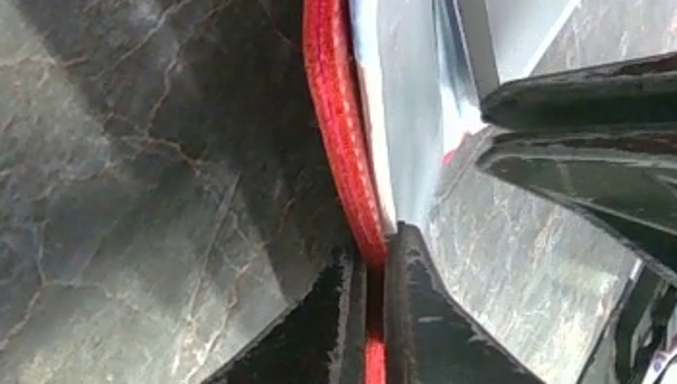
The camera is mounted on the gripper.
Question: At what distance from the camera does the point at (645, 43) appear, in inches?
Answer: ~13.4 inches

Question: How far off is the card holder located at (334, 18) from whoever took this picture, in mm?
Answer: ~118 millimetres

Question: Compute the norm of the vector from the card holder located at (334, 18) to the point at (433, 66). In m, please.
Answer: ~0.059 metres

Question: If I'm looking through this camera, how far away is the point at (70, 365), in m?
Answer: ~0.129 metres

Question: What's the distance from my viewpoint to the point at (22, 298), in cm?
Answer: ~11.8 centimetres

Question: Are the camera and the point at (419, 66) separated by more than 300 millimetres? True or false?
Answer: false

